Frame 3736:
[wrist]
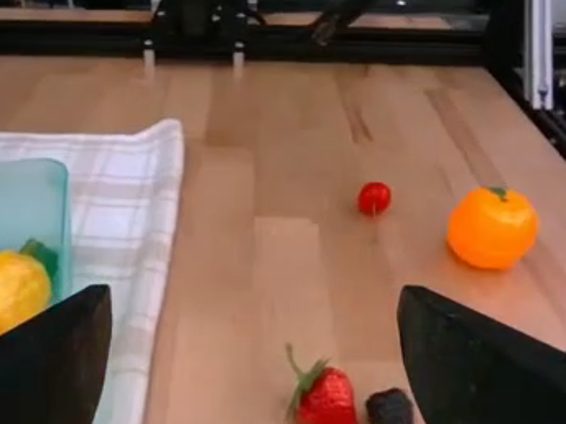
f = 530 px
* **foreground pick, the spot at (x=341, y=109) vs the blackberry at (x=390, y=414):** The blackberry at (x=390, y=414)
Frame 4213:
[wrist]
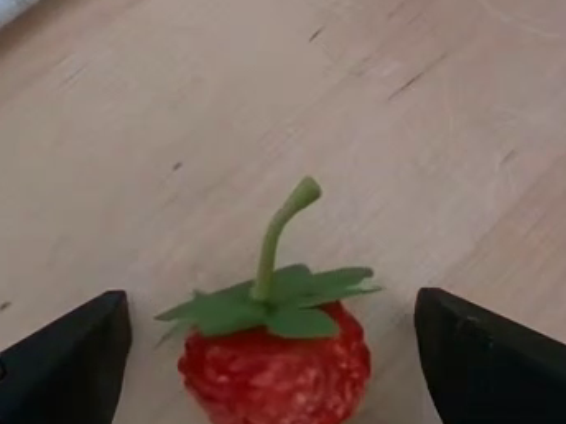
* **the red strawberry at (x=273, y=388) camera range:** 8.4 centimeters
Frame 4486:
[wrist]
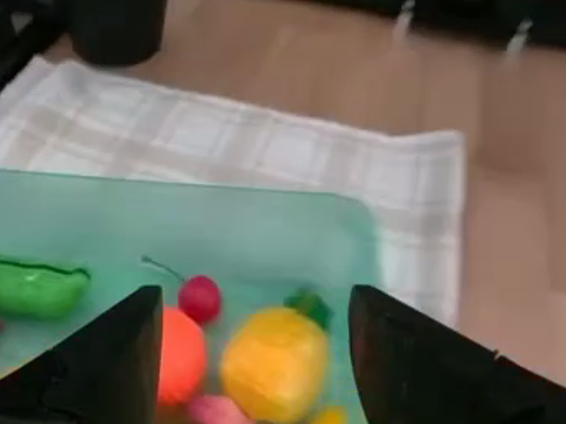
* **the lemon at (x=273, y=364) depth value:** 23.8 centimeters
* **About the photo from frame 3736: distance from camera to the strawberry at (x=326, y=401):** 26.2 centimeters
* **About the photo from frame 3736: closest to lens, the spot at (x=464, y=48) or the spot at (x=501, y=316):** The spot at (x=501, y=316)
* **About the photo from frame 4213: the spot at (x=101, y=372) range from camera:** 8.5 centimeters
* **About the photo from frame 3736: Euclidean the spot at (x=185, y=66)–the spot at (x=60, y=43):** 16.0 centimeters
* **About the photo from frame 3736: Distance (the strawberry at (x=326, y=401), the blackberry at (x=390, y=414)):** 3.4 centimeters
